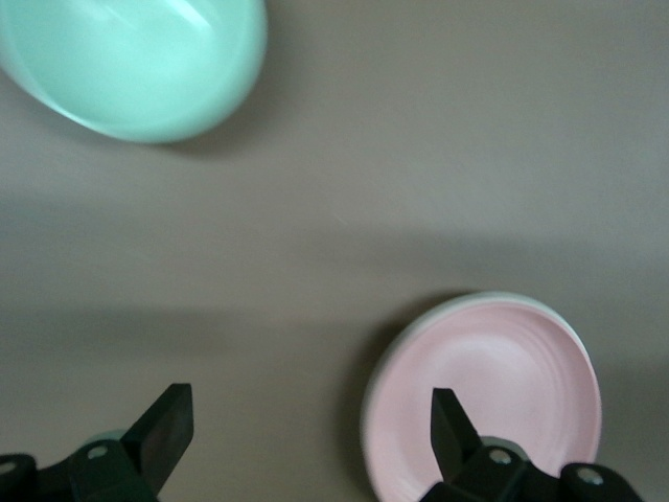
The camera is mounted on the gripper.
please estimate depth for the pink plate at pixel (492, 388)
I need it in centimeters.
31.7
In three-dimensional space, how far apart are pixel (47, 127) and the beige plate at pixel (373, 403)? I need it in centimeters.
28.3
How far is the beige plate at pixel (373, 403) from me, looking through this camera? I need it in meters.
0.287
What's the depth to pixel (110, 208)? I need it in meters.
0.269
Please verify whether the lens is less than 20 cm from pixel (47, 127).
No
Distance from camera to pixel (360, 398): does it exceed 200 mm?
Yes
